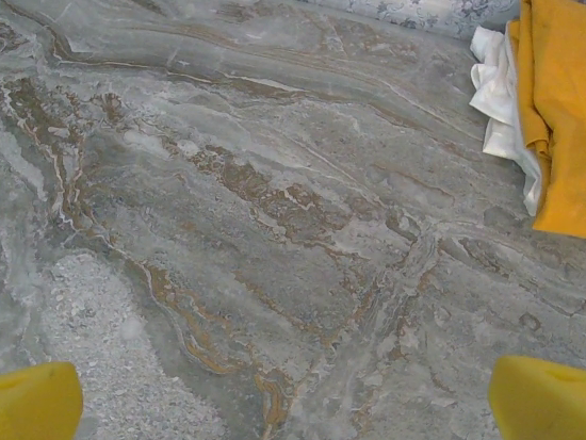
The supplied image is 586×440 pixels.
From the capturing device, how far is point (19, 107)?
301 mm

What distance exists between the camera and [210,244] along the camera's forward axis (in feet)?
0.894

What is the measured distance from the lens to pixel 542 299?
0.949 ft

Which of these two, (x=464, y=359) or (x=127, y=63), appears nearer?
(x=464, y=359)

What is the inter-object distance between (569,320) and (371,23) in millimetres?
305

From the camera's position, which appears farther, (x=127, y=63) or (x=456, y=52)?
(x=456, y=52)

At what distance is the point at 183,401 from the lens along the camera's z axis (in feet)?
0.744

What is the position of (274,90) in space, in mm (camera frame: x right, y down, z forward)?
(-16, -108, 345)

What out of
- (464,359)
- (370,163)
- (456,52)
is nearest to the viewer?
(464,359)

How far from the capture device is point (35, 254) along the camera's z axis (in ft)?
0.827

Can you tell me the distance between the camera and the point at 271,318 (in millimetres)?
256

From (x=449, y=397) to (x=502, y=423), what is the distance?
17.5 centimetres

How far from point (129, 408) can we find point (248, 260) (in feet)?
0.357

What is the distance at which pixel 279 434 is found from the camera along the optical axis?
0.742ft

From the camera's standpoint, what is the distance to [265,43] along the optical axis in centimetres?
37.0

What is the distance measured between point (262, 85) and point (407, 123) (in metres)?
0.124

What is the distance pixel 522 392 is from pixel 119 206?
0.838 feet

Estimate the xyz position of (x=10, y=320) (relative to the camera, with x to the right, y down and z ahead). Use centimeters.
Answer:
(-16.3, 5.8, 23.2)

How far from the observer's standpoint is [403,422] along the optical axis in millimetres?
239

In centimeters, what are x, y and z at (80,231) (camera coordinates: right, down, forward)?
(-13.7, 0.8, 26.4)

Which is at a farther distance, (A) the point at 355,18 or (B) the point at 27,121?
(A) the point at 355,18

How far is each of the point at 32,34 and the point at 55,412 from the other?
0.359 metres

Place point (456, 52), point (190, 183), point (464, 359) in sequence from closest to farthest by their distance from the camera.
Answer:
point (464, 359) → point (190, 183) → point (456, 52)
